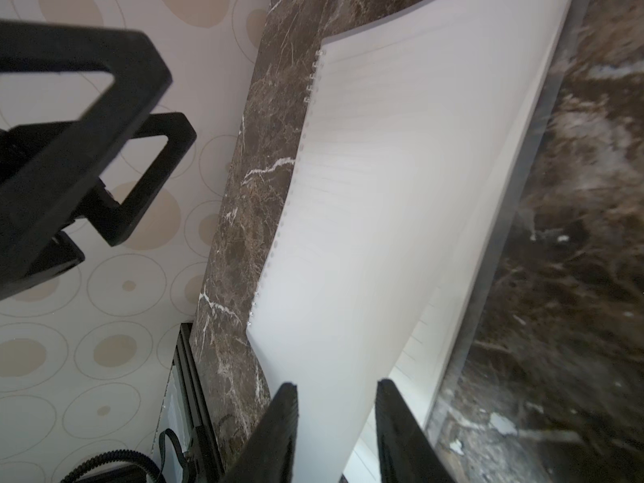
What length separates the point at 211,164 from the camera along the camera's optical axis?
1.583ft

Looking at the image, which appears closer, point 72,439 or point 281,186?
point 281,186

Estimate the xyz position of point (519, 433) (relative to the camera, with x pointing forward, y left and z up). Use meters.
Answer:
(0.096, -0.073, -0.066)

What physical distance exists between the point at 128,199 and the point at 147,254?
356 millimetres

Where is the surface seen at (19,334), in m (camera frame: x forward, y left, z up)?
(0.407, 0.429, -0.123)

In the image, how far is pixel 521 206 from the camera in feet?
0.35

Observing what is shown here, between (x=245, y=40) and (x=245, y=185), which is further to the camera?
(x=245, y=40)

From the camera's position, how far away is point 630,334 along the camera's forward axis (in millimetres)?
78

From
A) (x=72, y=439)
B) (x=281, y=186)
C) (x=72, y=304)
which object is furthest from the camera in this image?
(x=72, y=439)

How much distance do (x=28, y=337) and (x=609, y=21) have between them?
65.1cm

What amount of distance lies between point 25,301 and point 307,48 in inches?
19.53

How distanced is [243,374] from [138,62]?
27.3cm

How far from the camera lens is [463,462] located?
110 millimetres

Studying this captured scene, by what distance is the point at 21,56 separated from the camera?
74 millimetres

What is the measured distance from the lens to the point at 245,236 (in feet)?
1.12

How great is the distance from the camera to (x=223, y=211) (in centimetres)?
43.1

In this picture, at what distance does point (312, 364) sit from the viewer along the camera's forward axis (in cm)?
19.5

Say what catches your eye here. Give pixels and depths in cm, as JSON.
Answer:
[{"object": "large notebook", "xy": [421, 339], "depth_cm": 13.3}]
